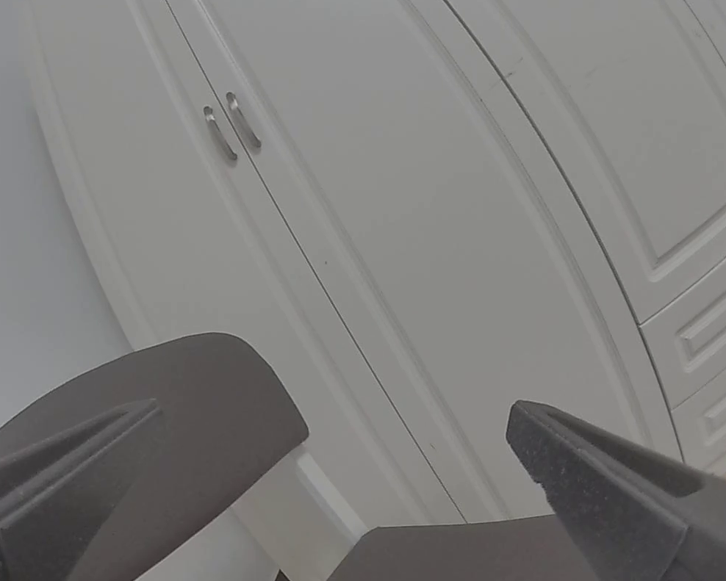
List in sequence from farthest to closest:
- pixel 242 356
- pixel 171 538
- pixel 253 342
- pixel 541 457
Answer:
pixel 253 342 > pixel 242 356 > pixel 171 538 > pixel 541 457

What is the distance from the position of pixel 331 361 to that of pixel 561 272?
1.227ft

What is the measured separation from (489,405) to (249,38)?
27.80 inches

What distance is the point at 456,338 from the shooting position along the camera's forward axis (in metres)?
0.573

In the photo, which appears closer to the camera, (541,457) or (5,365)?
(541,457)

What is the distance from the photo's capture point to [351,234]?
0.560 meters

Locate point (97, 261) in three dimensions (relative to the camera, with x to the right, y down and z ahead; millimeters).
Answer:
(-502, -40, 625)

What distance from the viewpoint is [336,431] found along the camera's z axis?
0.627 m

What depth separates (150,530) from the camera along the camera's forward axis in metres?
0.318

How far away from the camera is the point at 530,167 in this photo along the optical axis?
1.679 ft

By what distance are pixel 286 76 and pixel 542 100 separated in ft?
1.298

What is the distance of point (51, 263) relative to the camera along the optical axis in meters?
0.724

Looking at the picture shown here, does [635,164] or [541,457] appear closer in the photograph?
[541,457]

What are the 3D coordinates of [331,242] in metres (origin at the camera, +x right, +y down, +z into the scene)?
(-0.046, -0.072, 0.565)

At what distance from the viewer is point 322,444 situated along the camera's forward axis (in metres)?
0.636

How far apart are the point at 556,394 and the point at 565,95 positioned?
1.499 ft

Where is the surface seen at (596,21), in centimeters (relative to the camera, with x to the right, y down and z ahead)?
(38.0, -40.2, 45.1)

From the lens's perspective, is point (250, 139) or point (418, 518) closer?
point (250, 139)

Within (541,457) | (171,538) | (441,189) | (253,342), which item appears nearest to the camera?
(541,457)

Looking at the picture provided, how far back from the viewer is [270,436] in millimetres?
457

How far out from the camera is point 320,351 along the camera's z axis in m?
0.601

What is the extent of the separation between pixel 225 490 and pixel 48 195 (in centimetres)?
87.7

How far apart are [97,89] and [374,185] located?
573 millimetres
